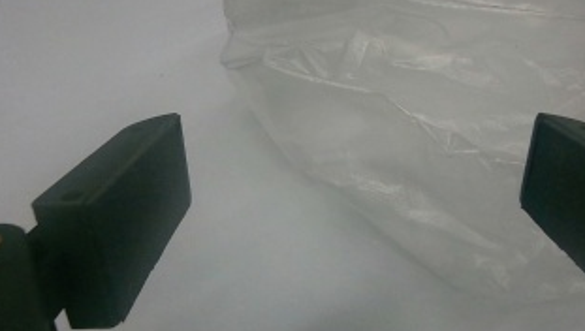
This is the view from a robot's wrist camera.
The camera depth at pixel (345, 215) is 15 cm.
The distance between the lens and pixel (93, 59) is 26 cm.
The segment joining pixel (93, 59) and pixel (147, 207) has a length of 21 cm.
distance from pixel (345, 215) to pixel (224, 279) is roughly 5 cm
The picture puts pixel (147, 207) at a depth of 8 cm.
